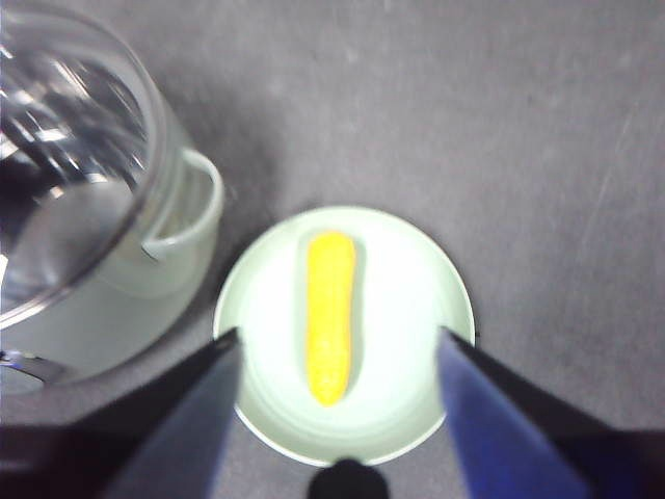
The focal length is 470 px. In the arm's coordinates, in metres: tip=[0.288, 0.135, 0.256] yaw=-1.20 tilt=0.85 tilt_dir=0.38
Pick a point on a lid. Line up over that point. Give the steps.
Lid: at (79, 103)
Where the gripper would land: (339, 434)
Error right in the image ≈ -0.214 m
Error up in the image ≈ 0.242 m
Image right, in the arm's axes = (cos(yaw), sin(yaw)) = (cos(-1.20), sin(-1.20)) = (0.362, -0.932)
Image up, in the arm's axes = (-sin(yaw), cos(yaw)) = (0.932, 0.362)
Move = error right * image right + error up * image up = -0.214 * (0.362, -0.932) + 0.242 * (0.932, 0.362) = (0.148, 0.287) m
Target = tip + move = (0.288, 0.135) + (0.148, 0.287) = (0.436, 0.422) m
Distance to move = sqrt(0.148^2 + 0.287^2) = 0.323 m
Lined up before moving (within 0.02 m)? 0.323 >= 0.02, so no
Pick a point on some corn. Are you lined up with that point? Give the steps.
Corn: at (330, 257)
Where the gripper would land: (339, 434)
Error right in the image ≈ -0.008 m
Error up in the image ≈ 0.125 m
Image right, in the arm's axes = (cos(yaw), sin(yaw)) = (cos(-1.20), sin(-1.20)) = (0.362, -0.932)
Image up, in the arm's axes = (-sin(yaw), cos(yaw)) = (0.932, 0.362)
Move = error right * image right + error up * image up = -0.008 * (0.362, -0.932) + 0.125 * (0.932, 0.362) = (0.114, 0.053) m
Target = tip + move = (0.288, 0.135) + (0.114, 0.053) = (0.402, 0.188) m
Distance to move = sqrt(0.114^2 + 0.053^2) = 0.126 m
Lined up (within 0.02 m)? 0.126 >= 0.02, so no
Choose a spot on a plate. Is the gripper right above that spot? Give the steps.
Plate: at (409, 291)
Where the gripper would land: (339, 434)
Error right in the image ≈ 0.058 m
Error up in the image ≈ 0.110 m
Image right, in the arm's axes = (cos(yaw), sin(yaw)) = (cos(-1.20), sin(-1.20)) = (0.362, -0.932)
Image up, in the arm's axes = (-sin(yaw), cos(yaw)) = (0.932, 0.362)
Move = error right * image right + error up * image up = 0.058 * (0.362, -0.932) + 0.110 * (0.932, 0.362) = (0.124, -0.014) m
Target = tip + move = (0.288, 0.135) + (0.124, -0.014) = (0.412, 0.121) m
Distance to move = sqrt(0.124^2 + (-0.014)^2) = 0.125 m
Lined up (within 0.02 m)? 0.125 >= 0.02, so no
